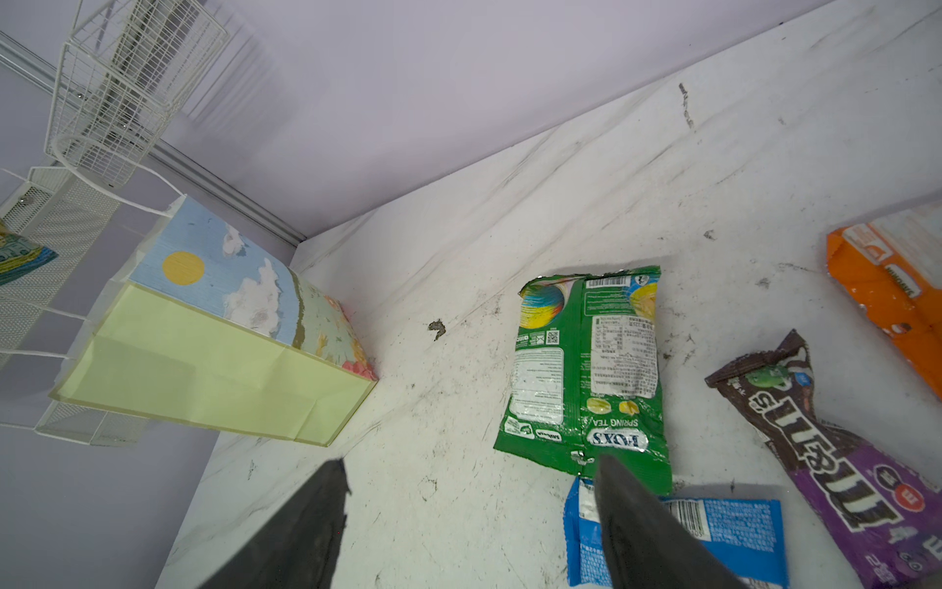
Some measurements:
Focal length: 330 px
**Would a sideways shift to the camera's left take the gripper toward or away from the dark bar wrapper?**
away from

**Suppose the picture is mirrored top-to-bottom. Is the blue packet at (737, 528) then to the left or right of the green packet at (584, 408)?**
right

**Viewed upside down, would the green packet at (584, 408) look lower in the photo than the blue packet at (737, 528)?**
yes

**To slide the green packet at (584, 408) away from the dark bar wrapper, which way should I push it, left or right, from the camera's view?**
left

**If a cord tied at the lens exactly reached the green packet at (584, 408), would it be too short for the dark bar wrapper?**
no

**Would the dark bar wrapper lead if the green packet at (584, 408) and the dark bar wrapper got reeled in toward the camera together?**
yes

